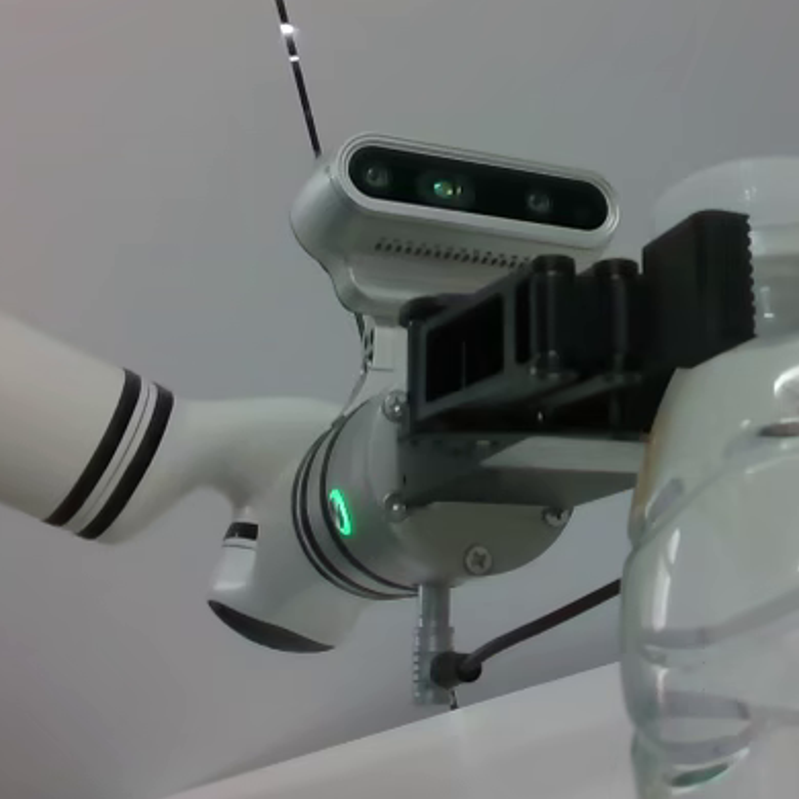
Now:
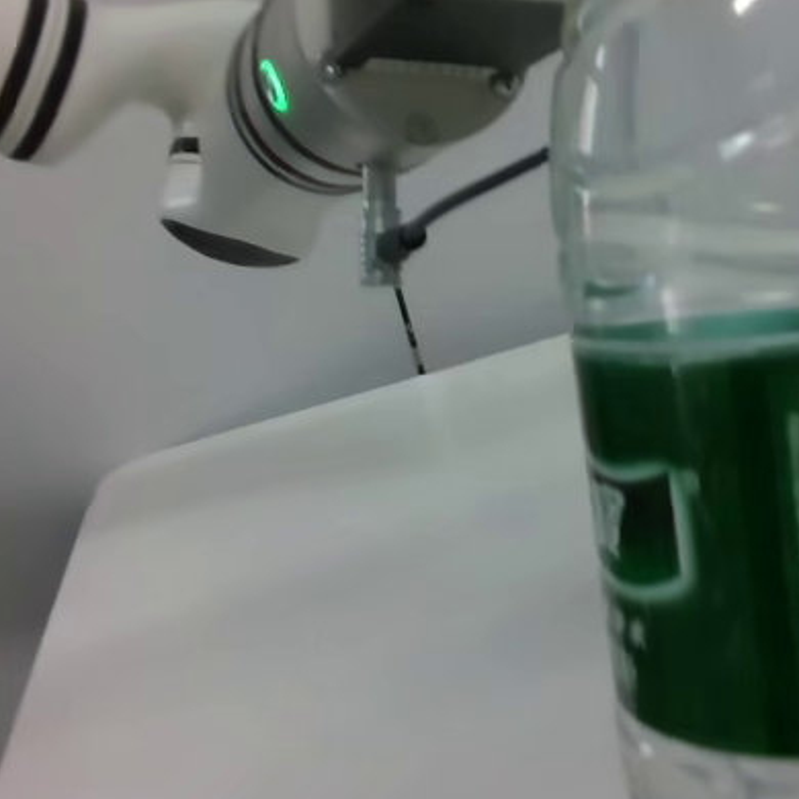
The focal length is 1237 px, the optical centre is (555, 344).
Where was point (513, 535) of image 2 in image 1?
out of view
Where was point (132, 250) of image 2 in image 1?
[168, 585]
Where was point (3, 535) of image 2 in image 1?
out of view
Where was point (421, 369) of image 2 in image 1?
[447, 704]
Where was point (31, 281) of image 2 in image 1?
[68, 617]
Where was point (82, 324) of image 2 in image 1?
[113, 660]
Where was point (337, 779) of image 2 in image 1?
out of view
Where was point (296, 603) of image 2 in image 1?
out of view
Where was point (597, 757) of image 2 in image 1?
out of view
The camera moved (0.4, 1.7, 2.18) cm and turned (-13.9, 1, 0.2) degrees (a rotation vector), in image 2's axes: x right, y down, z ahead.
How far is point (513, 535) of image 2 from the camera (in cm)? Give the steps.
In image 1: out of view, so can't triangulate
Depth ~ 53.5 cm
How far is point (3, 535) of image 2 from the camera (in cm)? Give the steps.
In image 1: out of view, so can't triangulate
Depth ~ 73.3 cm
